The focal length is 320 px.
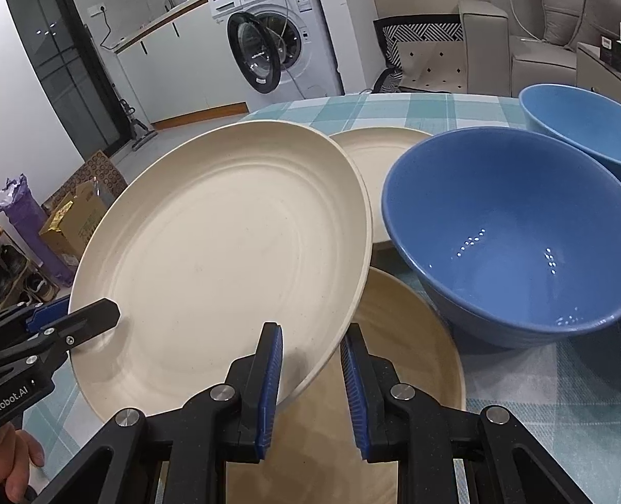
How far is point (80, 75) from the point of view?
1693 mm

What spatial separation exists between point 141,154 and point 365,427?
2.557 meters

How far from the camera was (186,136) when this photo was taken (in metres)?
2.021

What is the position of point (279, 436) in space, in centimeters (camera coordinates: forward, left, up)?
(16.7, 1.9, -11.1)

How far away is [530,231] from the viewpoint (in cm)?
19.9

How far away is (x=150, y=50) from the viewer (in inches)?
69.47

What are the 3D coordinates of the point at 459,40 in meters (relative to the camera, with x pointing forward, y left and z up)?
(1.425, -0.893, 1.267)

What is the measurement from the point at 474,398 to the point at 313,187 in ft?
0.518

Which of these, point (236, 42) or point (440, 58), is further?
point (440, 58)

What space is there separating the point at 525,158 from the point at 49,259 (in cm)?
164.5

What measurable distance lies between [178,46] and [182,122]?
2.269 feet

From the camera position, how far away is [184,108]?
2.132 metres

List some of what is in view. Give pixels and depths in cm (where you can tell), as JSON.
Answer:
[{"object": "glossy blue bowls", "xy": [522, 239], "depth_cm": 20.2}, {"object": "tan plate", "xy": [398, 363]}]

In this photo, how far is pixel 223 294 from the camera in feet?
0.523

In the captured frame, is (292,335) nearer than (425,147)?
Yes

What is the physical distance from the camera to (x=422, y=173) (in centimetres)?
19.6

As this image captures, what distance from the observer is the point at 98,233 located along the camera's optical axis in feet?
0.624

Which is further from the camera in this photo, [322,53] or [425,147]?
[322,53]
